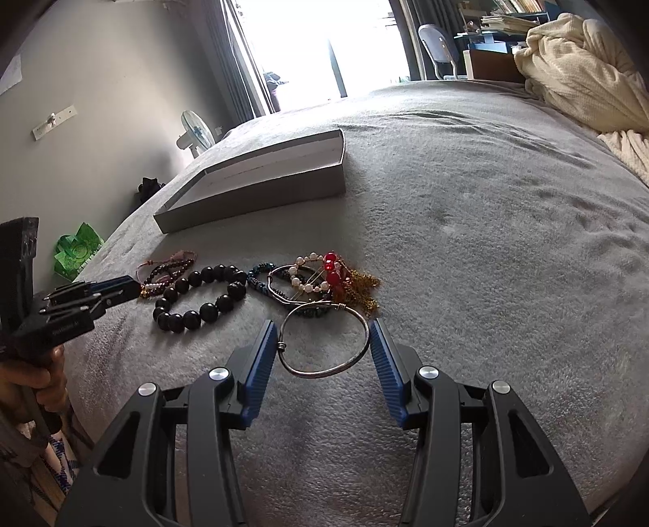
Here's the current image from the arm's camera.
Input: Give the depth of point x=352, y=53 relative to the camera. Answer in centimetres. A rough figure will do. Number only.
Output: 193
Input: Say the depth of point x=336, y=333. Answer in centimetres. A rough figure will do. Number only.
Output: 15
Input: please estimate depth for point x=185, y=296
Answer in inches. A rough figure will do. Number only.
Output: 8
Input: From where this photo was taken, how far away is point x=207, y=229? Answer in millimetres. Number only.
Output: 303
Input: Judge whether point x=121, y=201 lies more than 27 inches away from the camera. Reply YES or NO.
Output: YES
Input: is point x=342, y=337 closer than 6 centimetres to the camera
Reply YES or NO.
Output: NO
